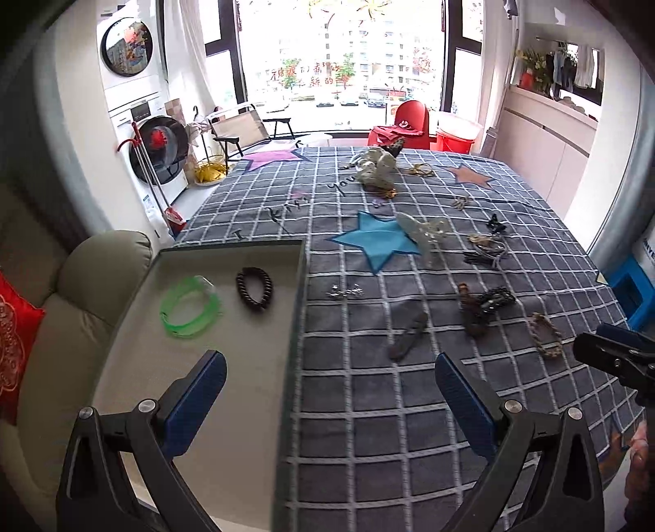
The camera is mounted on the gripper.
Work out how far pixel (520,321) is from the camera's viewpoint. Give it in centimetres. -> The depth is 22.9cm.
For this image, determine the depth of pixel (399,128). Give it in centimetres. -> Depth: 158.7cm.
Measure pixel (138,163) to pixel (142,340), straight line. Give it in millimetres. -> About 1533mm.
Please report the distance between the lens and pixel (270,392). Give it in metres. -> Roughly 0.198m from the viewpoint.
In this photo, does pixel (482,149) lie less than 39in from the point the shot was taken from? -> No.
